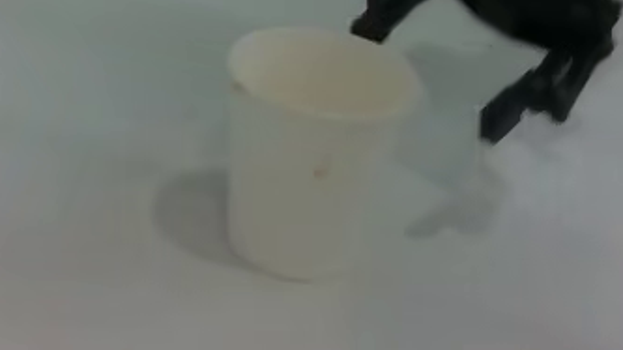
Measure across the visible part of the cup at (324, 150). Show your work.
Actual size ≈ 9.7 cm
Edge pixels: (324, 30), (324, 276)
Size in pixels = 276 - 30 = 246 px
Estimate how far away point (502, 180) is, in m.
0.539
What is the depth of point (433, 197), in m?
0.516
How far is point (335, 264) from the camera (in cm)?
45.1
